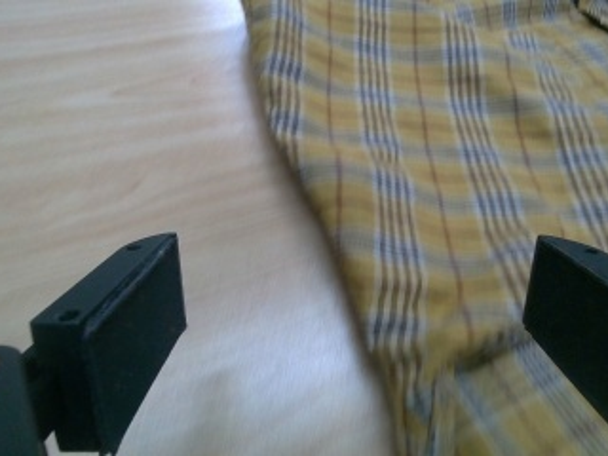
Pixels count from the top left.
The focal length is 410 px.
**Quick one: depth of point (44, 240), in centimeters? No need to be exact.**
Looks like 16 centimeters.

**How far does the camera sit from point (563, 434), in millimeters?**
Its depth is about 126 millimeters.

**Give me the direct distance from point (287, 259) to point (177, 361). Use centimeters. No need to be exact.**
5 centimeters

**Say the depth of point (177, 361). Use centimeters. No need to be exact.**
About 14 centimeters from the camera.

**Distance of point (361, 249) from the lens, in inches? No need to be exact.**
Roughly 6 inches.

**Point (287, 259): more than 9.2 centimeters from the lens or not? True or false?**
true

